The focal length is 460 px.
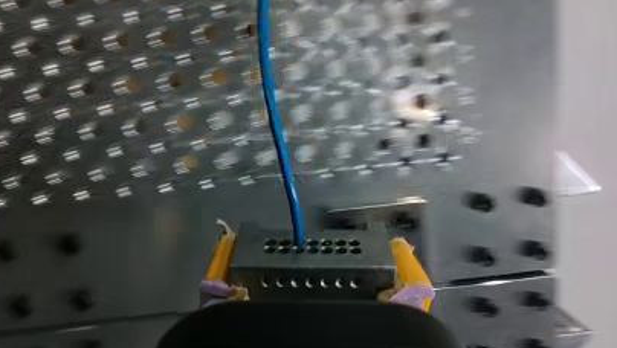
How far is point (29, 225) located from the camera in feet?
0.736

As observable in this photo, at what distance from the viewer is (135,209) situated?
227 millimetres

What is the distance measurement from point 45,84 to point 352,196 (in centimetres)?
15.4

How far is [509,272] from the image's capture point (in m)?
0.252

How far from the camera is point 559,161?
24.2cm

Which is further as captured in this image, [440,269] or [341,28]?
[440,269]

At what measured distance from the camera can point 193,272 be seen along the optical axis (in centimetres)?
23.6

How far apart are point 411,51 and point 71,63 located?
159 millimetres

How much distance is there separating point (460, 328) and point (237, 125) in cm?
16.5

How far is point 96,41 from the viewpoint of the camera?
211 mm

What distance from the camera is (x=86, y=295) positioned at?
23.3cm

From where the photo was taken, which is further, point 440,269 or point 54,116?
point 440,269

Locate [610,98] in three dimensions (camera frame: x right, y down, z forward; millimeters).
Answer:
(160, -40, 246)

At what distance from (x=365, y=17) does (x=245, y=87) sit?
0.217 feet

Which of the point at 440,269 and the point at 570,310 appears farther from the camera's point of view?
the point at 570,310

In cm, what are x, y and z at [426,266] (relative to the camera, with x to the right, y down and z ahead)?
(6.2, 4.9, 24.1)

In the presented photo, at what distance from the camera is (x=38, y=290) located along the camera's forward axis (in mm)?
231
